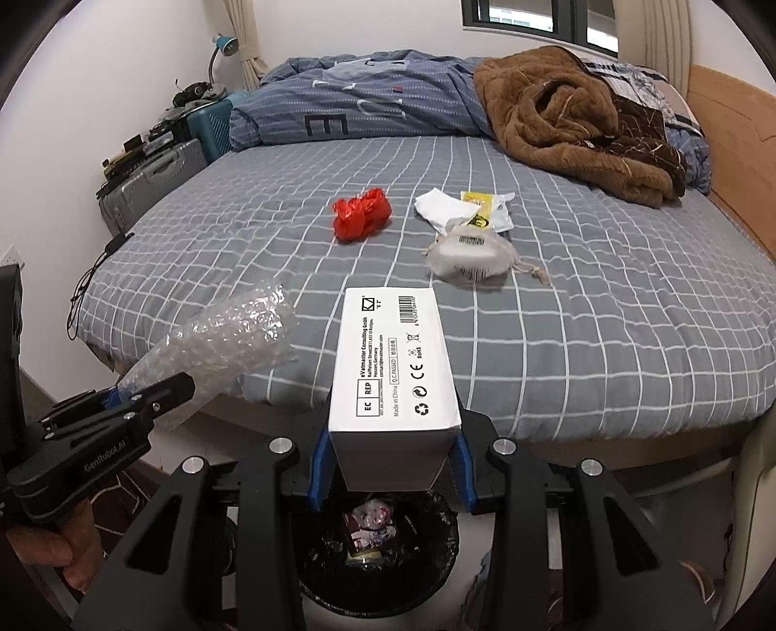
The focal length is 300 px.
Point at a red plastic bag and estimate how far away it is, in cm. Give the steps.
Position in the image: (361, 213)
Endpoints: (332, 225), (391, 207)
Span in pixels = sqrt((391 - 332)**2 + (225 - 207)**2) = 62 px
Real span ~ 8.7 cm
Depth = focal length * real span / span in pixels = 300 * 8.7 / 62 = 42.1 cm
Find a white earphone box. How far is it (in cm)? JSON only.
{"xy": [394, 368], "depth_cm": 10.0}
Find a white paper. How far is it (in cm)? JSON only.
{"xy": [444, 207], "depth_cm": 42.0}
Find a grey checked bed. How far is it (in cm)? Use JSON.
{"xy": [582, 316], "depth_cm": 28.6}
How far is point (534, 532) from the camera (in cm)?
4.6
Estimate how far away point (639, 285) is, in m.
0.32
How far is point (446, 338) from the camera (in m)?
0.28
